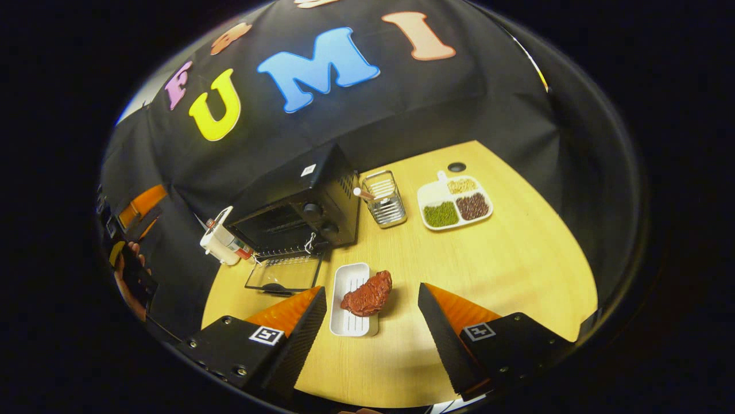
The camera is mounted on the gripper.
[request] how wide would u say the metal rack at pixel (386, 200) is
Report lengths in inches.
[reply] about 3.1 in
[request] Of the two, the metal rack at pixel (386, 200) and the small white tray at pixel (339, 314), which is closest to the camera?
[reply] the small white tray
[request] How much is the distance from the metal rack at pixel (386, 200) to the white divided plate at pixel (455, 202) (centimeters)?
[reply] about 15.9 cm
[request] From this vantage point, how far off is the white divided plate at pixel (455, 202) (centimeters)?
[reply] about 37.6 cm
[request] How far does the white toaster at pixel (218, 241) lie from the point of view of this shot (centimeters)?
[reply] about 49.4 cm
